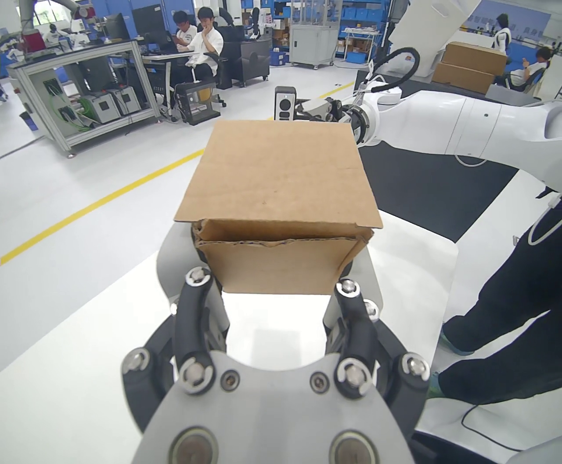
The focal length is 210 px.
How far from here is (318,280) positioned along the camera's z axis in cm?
12.6

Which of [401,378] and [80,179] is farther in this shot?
[80,179]

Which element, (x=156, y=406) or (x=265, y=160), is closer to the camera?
(x=156, y=406)

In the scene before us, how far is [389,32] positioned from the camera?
202.50 inches

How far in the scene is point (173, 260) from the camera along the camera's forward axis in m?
0.09

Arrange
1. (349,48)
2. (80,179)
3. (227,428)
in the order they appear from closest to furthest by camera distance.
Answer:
(227,428) < (80,179) < (349,48)

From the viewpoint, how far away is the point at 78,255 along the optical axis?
1345mm

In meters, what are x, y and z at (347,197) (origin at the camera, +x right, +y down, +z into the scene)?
(0.032, -0.017, 0.092)

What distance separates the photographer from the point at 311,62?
16.815ft

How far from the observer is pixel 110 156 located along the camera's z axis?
2.21 m

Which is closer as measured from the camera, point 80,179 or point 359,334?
point 359,334

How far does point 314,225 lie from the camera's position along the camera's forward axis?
0.09m

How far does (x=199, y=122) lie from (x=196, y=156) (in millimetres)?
922

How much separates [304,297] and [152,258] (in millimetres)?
371

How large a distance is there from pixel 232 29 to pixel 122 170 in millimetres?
3374

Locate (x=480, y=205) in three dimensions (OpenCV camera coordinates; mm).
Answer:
(936, -134, 897)

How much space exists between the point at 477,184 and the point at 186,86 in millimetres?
3010

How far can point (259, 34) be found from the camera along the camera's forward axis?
3.97 metres

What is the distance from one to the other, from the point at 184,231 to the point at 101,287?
4.956ft

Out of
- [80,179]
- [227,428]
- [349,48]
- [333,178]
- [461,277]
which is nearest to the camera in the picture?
[227,428]

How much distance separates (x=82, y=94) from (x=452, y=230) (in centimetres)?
391.4

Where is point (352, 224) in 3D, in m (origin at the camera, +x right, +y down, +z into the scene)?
(0.032, -0.004, 0.085)

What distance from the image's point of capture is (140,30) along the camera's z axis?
2.23m
